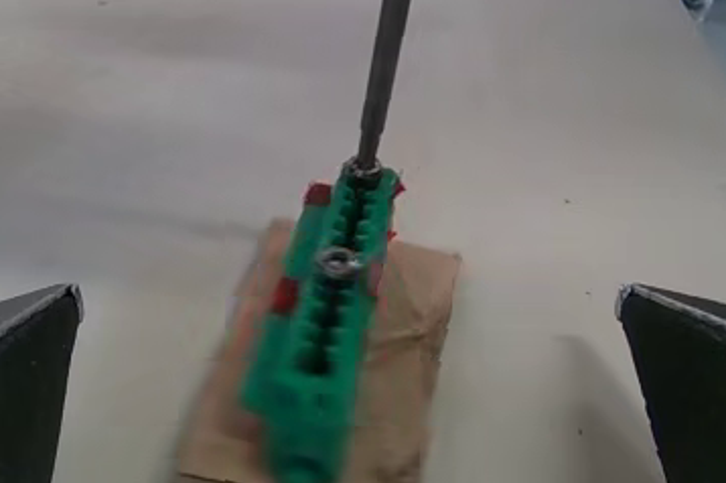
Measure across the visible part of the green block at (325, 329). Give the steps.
Physical size ≈ 1.2 cm
Edge pixels: (266, 317), (365, 337)
Size in the image = √((365 - 266)² + (337 - 317)²) = 101 px
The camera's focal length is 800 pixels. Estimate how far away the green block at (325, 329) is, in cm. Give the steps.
Distance from the camera = focal length × physical size / size in the image = 800 × 1.2 / 101 = 9.5 cm
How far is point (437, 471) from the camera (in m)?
0.10
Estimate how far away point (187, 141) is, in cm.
14.5
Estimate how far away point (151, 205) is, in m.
0.13
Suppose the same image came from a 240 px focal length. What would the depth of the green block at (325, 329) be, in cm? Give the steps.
Distance from the camera = focal length × physical size / size in the image = 240 × 1.2 / 101 = 2.9 cm
